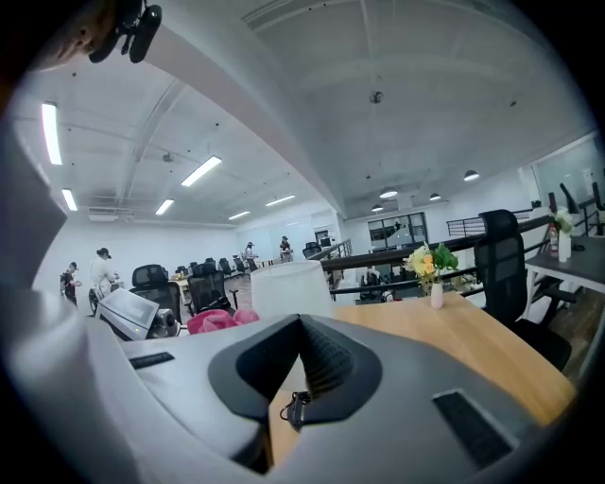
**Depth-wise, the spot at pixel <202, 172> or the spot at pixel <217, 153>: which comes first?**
spot at pixel <202, 172>

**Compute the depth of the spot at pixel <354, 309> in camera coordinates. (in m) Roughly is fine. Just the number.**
0.7

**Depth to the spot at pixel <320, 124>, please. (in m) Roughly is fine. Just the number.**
2.4

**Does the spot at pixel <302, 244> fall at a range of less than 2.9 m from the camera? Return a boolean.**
False

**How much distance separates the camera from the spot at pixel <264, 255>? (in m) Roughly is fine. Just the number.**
5.7

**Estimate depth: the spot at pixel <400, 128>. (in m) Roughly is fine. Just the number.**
2.4

